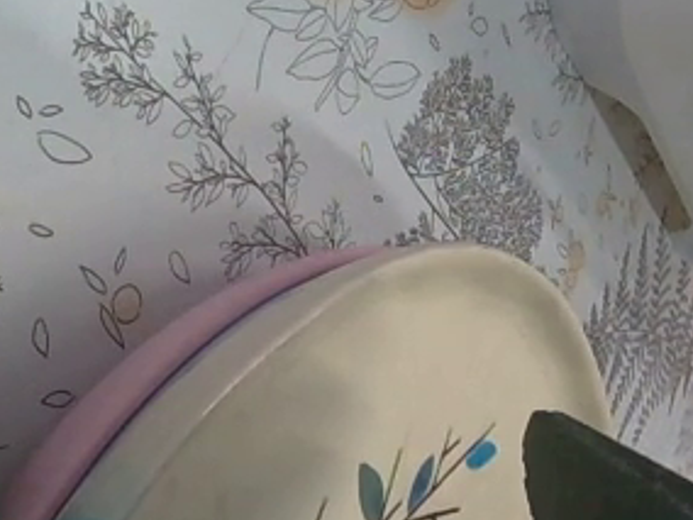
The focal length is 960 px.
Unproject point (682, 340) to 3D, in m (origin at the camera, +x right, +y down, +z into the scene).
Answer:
(0.153, 0.038, 0.455)

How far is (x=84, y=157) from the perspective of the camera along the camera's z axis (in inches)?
6.28

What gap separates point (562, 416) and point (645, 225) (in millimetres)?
262

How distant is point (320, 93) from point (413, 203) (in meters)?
0.049

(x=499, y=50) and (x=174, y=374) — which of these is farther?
(x=499, y=50)

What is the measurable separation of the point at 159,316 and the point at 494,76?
130 mm

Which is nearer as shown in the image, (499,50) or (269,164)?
(269,164)

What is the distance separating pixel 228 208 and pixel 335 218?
3.6cm

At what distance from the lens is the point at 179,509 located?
148 millimetres

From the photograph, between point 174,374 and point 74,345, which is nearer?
point 174,374

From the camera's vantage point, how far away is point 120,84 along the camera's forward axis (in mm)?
163

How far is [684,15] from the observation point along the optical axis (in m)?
0.258

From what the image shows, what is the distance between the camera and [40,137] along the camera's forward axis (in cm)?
15.2

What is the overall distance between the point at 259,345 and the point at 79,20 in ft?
0.198

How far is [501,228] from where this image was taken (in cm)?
28.8

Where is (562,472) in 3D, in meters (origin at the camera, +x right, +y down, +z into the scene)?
(0.030, 0.030, 0.135)

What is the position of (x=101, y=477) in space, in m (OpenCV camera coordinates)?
(-0.034, 0.030, 0.129)

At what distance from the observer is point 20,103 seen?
148 mm

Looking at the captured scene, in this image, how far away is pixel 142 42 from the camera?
0.166 metres

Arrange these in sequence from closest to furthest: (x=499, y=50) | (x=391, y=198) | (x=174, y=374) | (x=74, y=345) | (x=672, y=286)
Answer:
(x=174, y=374)
(x=74, y=345)
(x=391, y=198)
(x=499, y=50)
(x=672, y=286)

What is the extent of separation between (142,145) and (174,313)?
0.111 feet

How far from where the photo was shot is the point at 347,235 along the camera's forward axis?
0.741ft

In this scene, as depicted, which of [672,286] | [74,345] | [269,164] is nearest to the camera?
[74,345]
